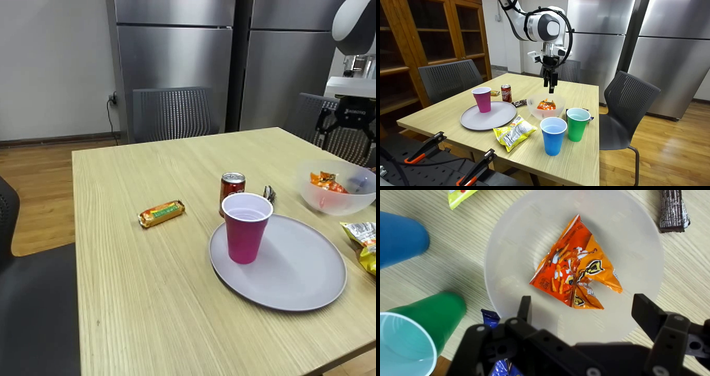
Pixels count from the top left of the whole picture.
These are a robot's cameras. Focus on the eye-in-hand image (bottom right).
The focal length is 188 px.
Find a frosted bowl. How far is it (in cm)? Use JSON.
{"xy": [509, 249], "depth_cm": 24.3}
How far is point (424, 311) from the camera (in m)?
0.23
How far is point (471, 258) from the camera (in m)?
0.30
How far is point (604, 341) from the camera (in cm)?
24.6
